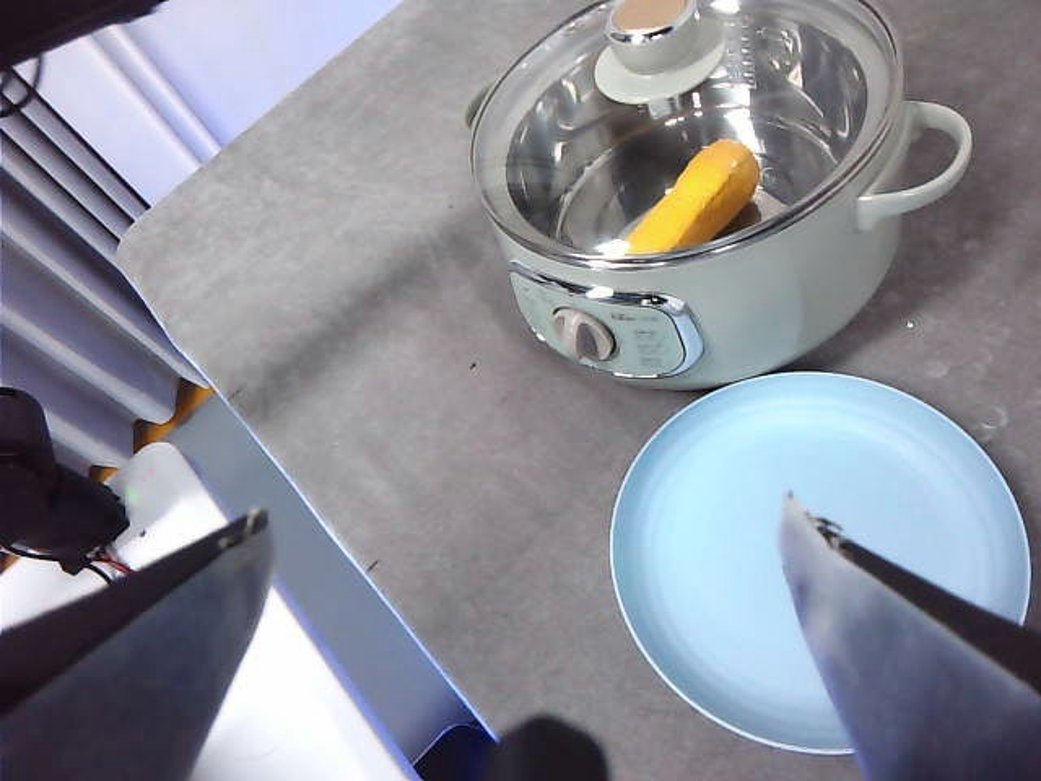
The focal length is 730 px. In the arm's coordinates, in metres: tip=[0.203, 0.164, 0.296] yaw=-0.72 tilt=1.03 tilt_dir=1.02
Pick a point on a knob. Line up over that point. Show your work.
Knob: at (583, 337)
Going straight down, the gripper lands: below the image
Error right in the image ≈ -0.022 m
Error up in the image ≈ 0.206 m
Image right, in the arm's axes = (cos(yaw), sin(yaw)) = (cos(-0.72), sin(-0.72)) = (0.752, -0.659)
Image up, in the arm's axes = (-sin(yaw), cos(yaw)) = (0.659, 0.752)
Move = error right × image right + error up × image up = -0.022 × (0.752, -0.659) + 0.206 × (0.659, 0.752) = (0.119, 0.169) m
Target = tip + move = (0.203, 0.164) + (0.119, 0.169) = (0.322, 0.333) m
Distance to move = √(0.119² + 0.169²) = 0.207 m
Already lined up (within 0.02 m)? 0.207 ≥ 0.02, so no
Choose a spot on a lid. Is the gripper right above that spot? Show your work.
Lid: at (573, 163)
Going straight down, the gripper lands: below the image
Error right in the image ≈ -0.023 m
Error up in the image ≈ 0.363 m
Image right, in the arm's axes = (cos(yaw), sin(yaw)) = (cos(-0.72), sin(-0.72)) = (0.752, -0.659)
Image up, in the arm's axes = (-sin(yaw), cos(yaw)) = (0.659, 0.752)
Move = error right × image right + error up × image up = -0.023 × (0.752, -0.659) + 0.363 × (0.659, 0.752) = (0.222, 0.288) m
Target = tip + move = (0.203, 0.164) + (0.222, 0.288) = (0.425, 0.452) m
Distance to move = √(0.222² + 0.288²) = 0.364 m
Lined up (within 0.02 m)? 0.364 ≥ 0.02, so no
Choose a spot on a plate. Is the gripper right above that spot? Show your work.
Plate: at (866, 454)
Going straight down, the gripper lands: below the image
Error right in the image ≈ 0.120 m
Error up in the image ≈ 0.157 m
Image right, in the arm's axes = (cos(yaw), sin(yaw)) = (cos(-0.72), sin(-0.72)) = (0.752, -0.659)
Image up, in the arm's axes = (-sin(yaw), cos(yaw)) = (0.659, 0.752)
Move = error right × image right + error up × image up = 0.120 × (0.752, -0.659) + 0.157 × (0.659, 0.752) = (0.194, 0.039) m
Target = tip + move = (0.203, 0.164) + (0.194, 0.039) = (0.397, 0.203) m
Distance to move = √(0.194² + 0.039²) = 0.198 m
Lined up (within 0.02 m)? 0.198 ≥ 0.02, so no
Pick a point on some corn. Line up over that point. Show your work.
Corn: at (713, 187)
Going straight down, the gripper lands: below the image
Error right in the image ≈ 0.063 m
Error up in the image ≈ 0.297 m
Image right, in the arm's axes = (cos(yaw), sin(yaw)) = (cos(-0.72), sin(-0.72)) = (0.752, -0.659)
Image up, in the arm's axes = (-sin(yaw), cos(yaw)) = (0.659, 0.752)
Move = error right × image right + error up × image up = 0.063 × (0.752, -0.659) + 0.297 × (0.659, 0.752) = (0.243, 0.182) m
Target = tip + move = (0.203, 0.164) + (0.243, 0.182) = (0.446, 0.346) m
Distance to move = √(0.243² + 0.182²) = 0.304 m
Already lined up (within 0.02 m)? 0.304 ≥ 0.02, so no
